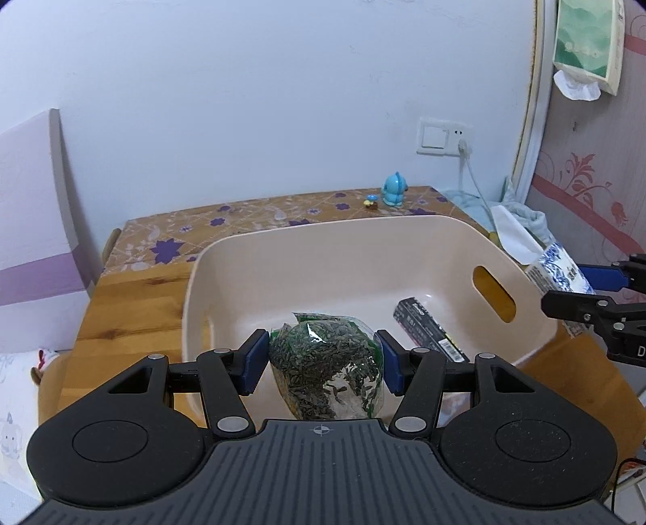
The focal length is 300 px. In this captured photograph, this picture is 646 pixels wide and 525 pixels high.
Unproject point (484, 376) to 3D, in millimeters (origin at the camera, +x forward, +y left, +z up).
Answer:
(78, -50, -34)

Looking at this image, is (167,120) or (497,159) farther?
(497,159)

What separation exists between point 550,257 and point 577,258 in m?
0.726

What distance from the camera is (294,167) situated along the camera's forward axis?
24.13 inches

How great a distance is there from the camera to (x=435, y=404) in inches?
2.66

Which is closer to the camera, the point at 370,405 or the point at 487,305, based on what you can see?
the point at 370,405

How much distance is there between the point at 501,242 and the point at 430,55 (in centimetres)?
44.8

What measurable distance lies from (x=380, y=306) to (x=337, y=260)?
0.298ft

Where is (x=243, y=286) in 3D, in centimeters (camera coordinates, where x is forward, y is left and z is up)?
(31.9, 8.4, -2.5)

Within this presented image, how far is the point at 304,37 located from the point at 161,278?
50.0 centimetres

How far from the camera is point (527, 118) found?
0.662 meters

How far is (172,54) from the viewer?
402mm

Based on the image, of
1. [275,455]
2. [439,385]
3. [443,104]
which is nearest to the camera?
[275,455]

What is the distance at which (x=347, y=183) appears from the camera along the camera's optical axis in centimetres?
66.9

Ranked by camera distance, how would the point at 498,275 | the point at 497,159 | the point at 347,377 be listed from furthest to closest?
1. the point at 497,159
2. the point at 498,275
3. the point at 347,377

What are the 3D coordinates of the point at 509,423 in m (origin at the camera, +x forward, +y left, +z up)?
(0.053, -0.044, -0.037)

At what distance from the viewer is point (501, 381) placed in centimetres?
8.0

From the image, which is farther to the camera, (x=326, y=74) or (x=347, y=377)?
(x=326, y=74)

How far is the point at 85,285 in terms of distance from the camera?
49.7cm

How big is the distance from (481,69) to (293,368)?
2.666ft

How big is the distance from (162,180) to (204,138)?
0.124 metres

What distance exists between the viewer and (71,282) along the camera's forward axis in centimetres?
47.4

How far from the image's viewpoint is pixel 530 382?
0.069 meters
